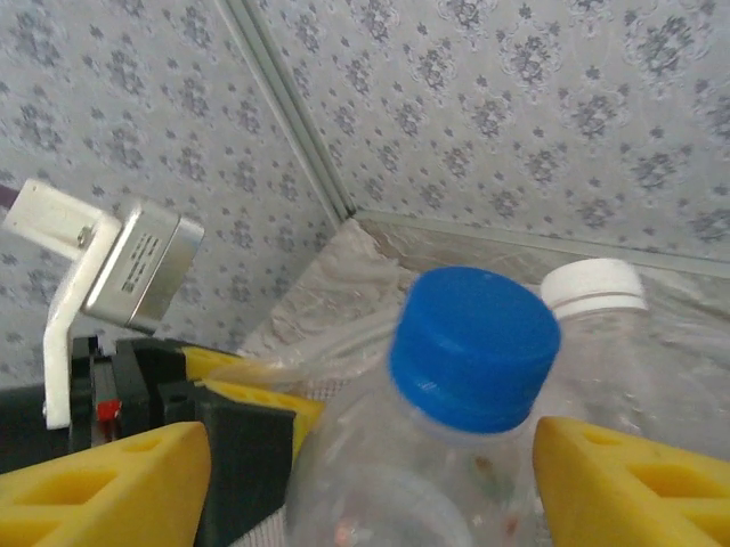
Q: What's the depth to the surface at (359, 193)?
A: From the look of it, the surface at (359, 193) is 77.8 centimetres from the camera.
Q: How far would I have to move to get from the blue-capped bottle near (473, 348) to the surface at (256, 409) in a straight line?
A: Going straight from the blue-capped bottle near (473, 348) to the surface at (256, 409) covers 10.6 centimetres.
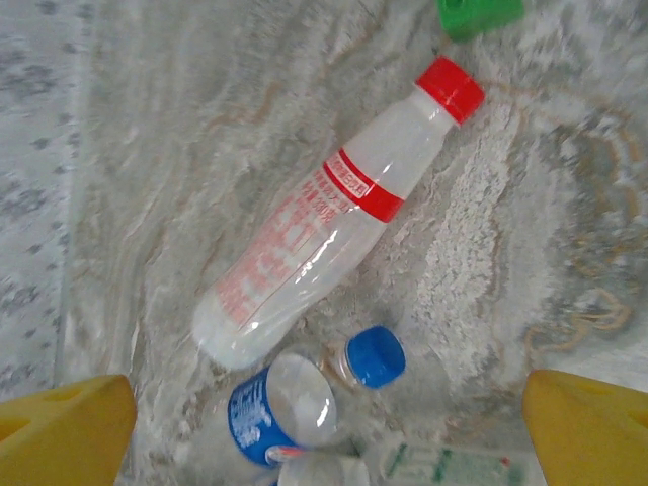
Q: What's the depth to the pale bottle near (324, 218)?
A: From the look of it, the pale bottle near (324, 218) is 18.9 centimetres from the camera.
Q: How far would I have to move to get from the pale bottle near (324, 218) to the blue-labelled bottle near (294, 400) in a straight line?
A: Going straight from the pale bottle near (324, 218) to the blue-labelled bottle near (294, 400) covers 11.6 centimetres.
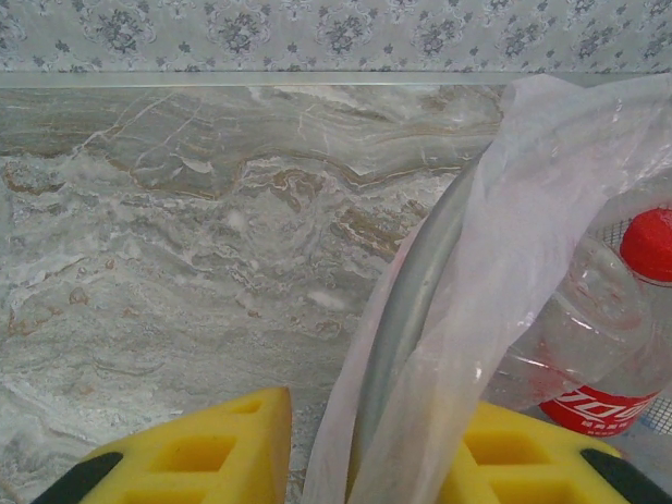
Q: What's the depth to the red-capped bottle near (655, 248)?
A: From the look of it, the red-capped bottle near (655, 248) is 16.9 centimetres from the camera.
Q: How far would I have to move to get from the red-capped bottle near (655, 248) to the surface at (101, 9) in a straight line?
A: Going straight from the red-capped bottle near (655, 248) to the surface at (101, 9) covers 47.6 centimetres.
